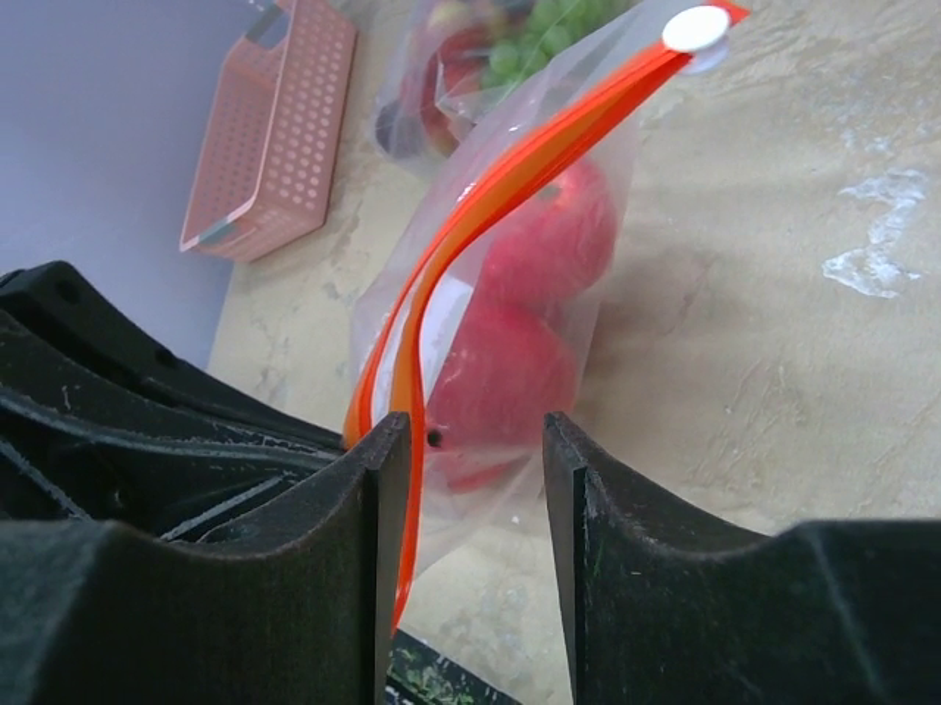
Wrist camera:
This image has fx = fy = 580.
the white slider forward distance from tips along the gripper's axis (inches): 2.2
approach-axis distance from the gripper tips to the orange zip strip (inches): 2.0
L/R of the orange zip strip w.r.t. gripper: right
